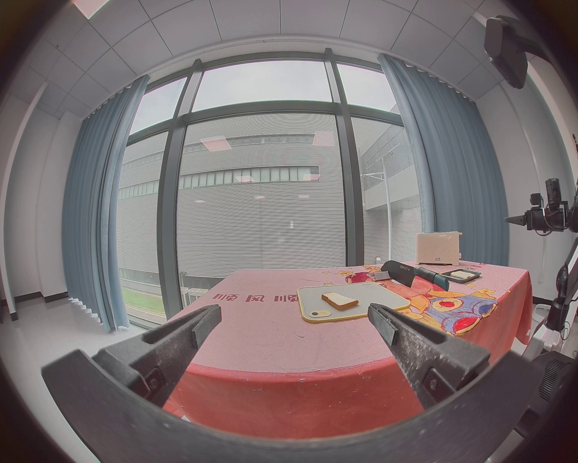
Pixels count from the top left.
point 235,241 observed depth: 113 cm
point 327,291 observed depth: 43 cm
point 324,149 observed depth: 115 cm
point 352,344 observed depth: 20 cm
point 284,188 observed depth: 114 cm
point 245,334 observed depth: 24 cm
